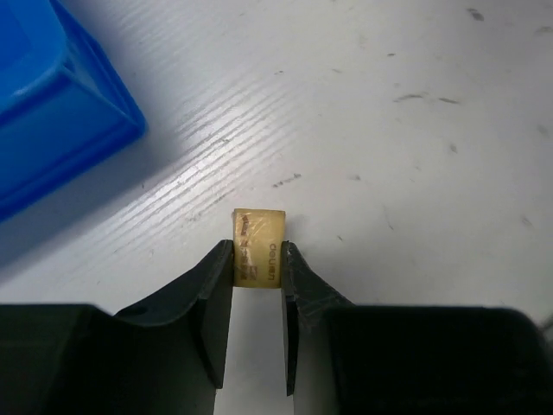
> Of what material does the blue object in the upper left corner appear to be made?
Smooth, glossy plastic
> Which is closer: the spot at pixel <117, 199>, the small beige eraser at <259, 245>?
small beige eraser at <259, 245>
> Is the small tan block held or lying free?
The small tan block is held between two dark tips.
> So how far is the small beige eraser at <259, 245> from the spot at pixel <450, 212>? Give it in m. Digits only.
0.107
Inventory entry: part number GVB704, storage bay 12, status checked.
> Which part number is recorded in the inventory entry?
GVB704
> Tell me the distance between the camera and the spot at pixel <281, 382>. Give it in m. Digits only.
0.177
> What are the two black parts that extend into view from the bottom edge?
The jaws of a gripper
